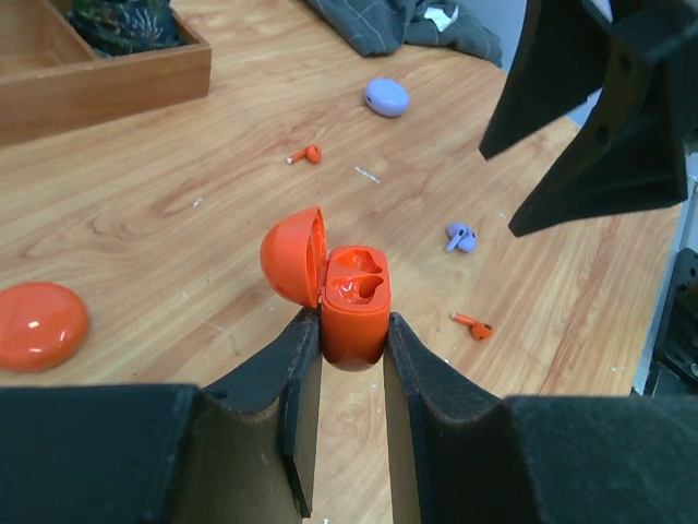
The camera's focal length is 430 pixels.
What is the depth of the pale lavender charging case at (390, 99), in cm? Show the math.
Physical span ≈ 4.8 cm
Edges: (366, 87), (406, 107)
Span in pixels = √((406 - 366)² + (107 - 87)²) = 45 px
Distance = focal length · physical span / span in pixels = 430 · 4.8 / 45 = 45.9 cm
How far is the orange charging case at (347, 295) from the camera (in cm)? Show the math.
Physical span ≈ 4.8 cm
Edges: (288, 217), (384, 345)
Span in pixels = √((384 - 288)² + (345 - 217)²) = 160 px
Distance = focal length · physical span / span in pixels = 430 · 4.8 / 160 = 12.9 cm
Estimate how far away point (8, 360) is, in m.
0.208
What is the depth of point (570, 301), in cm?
39.2
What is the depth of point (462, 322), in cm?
33.3
